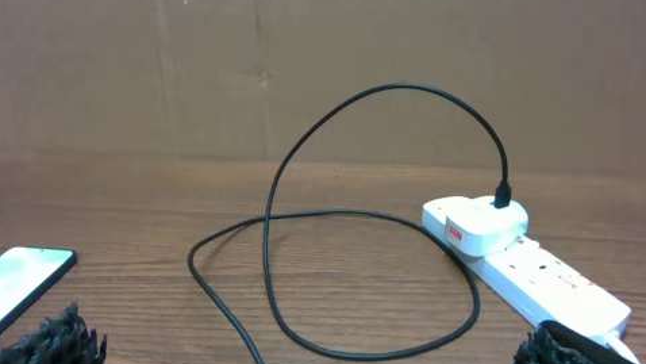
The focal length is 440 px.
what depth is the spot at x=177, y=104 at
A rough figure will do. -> approximately 25 inches
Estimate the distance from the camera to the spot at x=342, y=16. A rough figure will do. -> approximately 22 inches
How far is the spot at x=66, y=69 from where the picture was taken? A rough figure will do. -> approximately 25 inches
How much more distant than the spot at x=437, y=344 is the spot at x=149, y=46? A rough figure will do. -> approximately 11 inches
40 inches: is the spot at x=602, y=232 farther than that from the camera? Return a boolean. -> false
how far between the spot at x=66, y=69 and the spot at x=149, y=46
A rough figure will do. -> approximately 6 inches
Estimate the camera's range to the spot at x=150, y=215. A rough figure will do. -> approximately 20 inches
